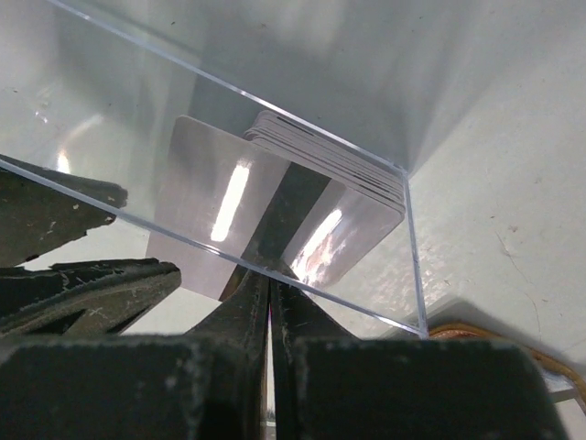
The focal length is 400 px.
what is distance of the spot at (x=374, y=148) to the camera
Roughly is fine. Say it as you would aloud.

Thirteen centimetres

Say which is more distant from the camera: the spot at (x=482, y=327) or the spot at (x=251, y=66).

The spot at (x=482, y=327)

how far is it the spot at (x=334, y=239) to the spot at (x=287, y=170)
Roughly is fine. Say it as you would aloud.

Three centimetres

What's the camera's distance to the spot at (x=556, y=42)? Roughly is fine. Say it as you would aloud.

Ten centimetres

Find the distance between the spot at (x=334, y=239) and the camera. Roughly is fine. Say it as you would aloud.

Fourteen centimetres

